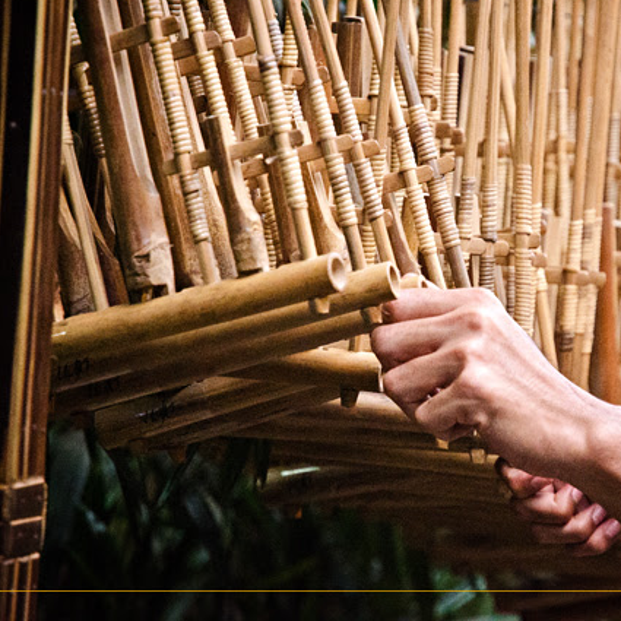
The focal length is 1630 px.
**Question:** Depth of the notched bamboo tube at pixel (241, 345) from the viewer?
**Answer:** roughly 86.9 cm

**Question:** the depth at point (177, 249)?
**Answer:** roughly 88.1 cm

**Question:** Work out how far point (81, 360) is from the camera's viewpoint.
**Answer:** roughly 87.2 cm

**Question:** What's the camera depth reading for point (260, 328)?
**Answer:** roughly 84.8 cm

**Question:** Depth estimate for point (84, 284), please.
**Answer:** roughly 90.9 cm

